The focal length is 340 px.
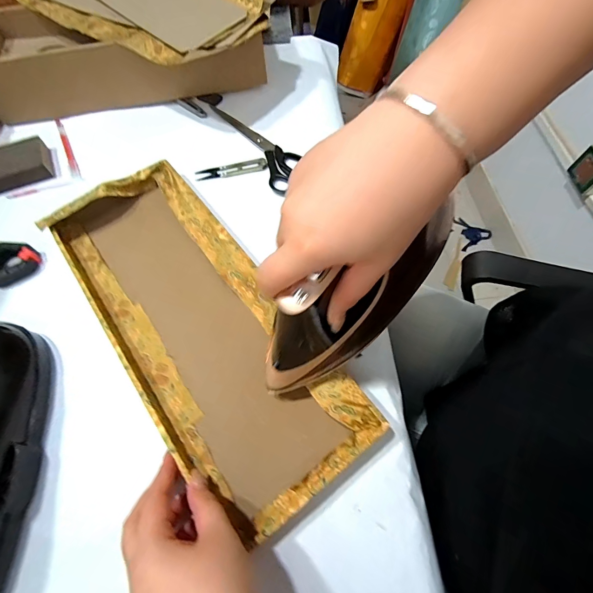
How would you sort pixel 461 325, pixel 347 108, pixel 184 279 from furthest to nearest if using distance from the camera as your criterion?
pixel 347 108
pixel 461 325
pixel 184 279

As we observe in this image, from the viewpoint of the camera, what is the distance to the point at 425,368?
49.7 centimetres

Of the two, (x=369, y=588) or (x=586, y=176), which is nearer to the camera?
(x=369, y=588)

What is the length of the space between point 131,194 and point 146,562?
40.7 centimetres

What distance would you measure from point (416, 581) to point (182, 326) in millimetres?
346

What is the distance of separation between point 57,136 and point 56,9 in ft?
0.645

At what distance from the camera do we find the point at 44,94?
534 mm

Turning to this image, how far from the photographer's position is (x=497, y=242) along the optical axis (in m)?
1.298

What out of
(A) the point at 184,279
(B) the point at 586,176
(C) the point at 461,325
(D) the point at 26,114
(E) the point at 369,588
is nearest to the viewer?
(E) the point at 369,588

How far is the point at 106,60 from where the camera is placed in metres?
0.502

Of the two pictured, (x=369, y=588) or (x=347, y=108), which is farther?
(x=347, y=108)

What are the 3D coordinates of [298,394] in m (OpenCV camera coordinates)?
(0.002, 0.097, 0.339)

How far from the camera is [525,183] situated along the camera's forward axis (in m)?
1.013

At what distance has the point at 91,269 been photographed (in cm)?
41.7

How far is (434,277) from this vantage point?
4.043ft

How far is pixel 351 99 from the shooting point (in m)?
1.678

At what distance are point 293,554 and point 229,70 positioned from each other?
628mm

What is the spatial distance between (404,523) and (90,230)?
1.602 feet

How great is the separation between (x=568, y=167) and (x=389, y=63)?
3.157 ft

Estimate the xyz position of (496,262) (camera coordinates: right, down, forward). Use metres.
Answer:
(0.331, -0.057, 0.567)

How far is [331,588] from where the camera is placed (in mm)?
280

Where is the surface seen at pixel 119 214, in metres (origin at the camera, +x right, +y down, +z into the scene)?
(-0.237, -0.109, 0.459)

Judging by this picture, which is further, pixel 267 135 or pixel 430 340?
pixel 267 135
